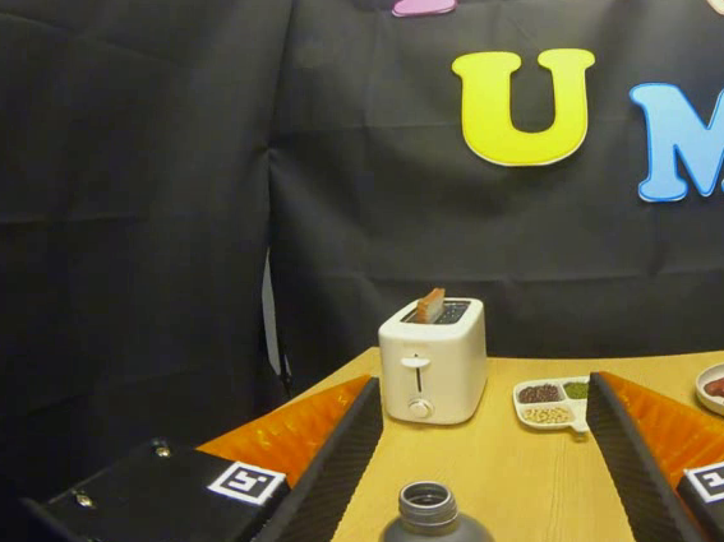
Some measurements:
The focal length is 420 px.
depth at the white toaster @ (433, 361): 19.9 in
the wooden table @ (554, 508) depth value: 12.5 in
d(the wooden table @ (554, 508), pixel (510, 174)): 27.8 in
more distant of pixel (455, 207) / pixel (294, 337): Pixel (294, 337)
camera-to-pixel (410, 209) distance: 34.9 in
